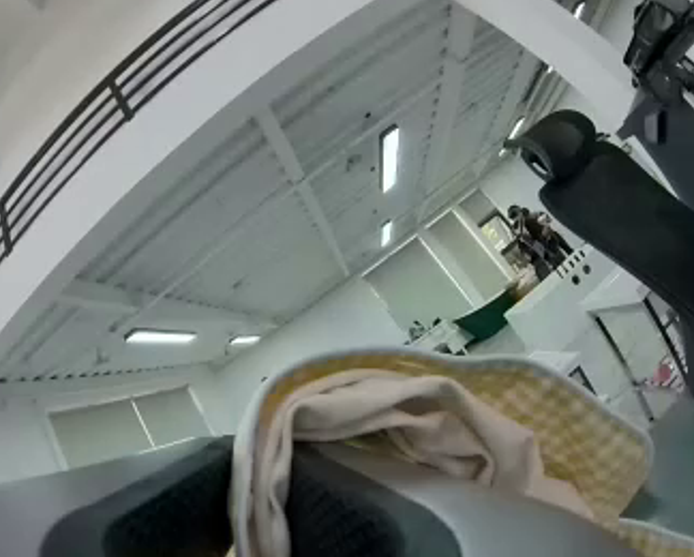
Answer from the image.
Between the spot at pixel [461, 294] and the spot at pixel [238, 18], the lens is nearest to the spot at pixel [238, 18].
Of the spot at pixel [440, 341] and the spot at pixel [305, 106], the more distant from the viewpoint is the spot at pixel [440, 341].
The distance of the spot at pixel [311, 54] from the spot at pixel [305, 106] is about 0.7 meters.
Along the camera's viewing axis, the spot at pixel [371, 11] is 1.5 meters out.
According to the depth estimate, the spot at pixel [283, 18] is 1.5 meters from the camera.
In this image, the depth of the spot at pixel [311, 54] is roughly 1.5 meters.
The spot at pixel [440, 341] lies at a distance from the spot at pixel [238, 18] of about 5.4 meters.
